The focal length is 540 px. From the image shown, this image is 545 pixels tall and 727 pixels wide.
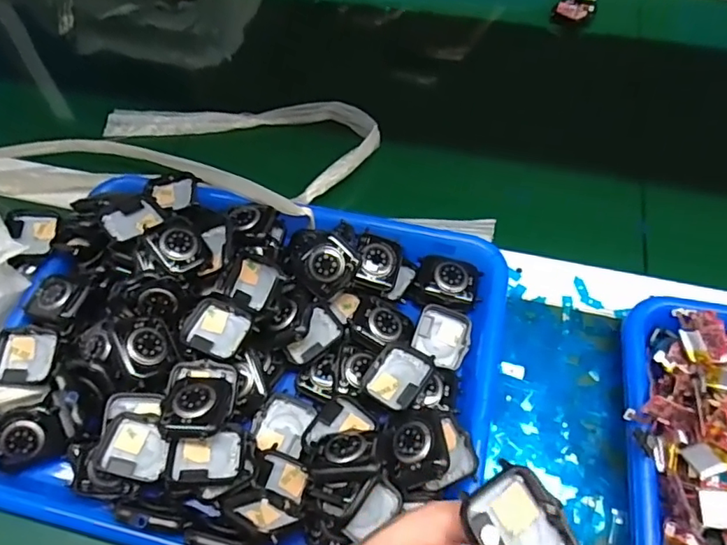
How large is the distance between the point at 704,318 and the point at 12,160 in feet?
1.792

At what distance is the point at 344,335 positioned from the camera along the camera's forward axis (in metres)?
0.370

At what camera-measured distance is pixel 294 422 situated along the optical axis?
0.358 meters

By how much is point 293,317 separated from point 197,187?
0.140 metres

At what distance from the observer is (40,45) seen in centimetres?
91.1

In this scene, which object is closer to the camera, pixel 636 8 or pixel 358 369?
pixel 358 369

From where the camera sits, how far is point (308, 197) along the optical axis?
43.8cm

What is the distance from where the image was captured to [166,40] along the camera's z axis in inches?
32.90

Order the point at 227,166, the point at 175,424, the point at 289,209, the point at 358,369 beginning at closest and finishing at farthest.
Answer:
the point at 175,424 < the point at 358,369 < the point at 289,209 < the point at 227,166

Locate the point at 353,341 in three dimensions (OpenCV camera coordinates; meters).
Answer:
(-0.007, 0.047, 0.372)

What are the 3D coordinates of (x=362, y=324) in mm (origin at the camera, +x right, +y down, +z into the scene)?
(-1, 35, 368)

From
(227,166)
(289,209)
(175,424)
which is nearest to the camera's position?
(175,424)

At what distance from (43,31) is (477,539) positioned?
99.5 centimetres

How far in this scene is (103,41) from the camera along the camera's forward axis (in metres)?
0.878

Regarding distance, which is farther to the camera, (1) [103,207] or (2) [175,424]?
(1) [103,207]

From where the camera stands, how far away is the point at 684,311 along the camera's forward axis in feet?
1.180

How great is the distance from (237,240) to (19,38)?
0.787 m

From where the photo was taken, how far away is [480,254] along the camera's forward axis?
0.397 metres

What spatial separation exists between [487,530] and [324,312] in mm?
208

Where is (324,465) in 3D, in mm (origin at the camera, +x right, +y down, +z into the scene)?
(-23, 111, 311)

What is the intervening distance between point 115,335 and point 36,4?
705 mm

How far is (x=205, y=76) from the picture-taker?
1.020 m
